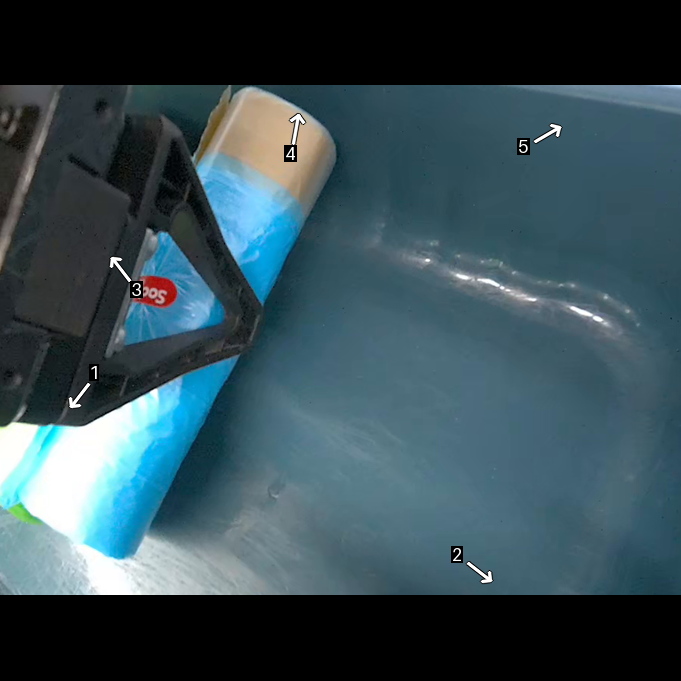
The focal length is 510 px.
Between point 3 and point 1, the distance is 1 inch.
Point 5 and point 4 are 3 inches apart.
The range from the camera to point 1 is 4 inches.
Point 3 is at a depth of 3 inches.
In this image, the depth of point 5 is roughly 7 inches.
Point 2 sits 7 inches from the camera.
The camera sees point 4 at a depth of 7 inches.
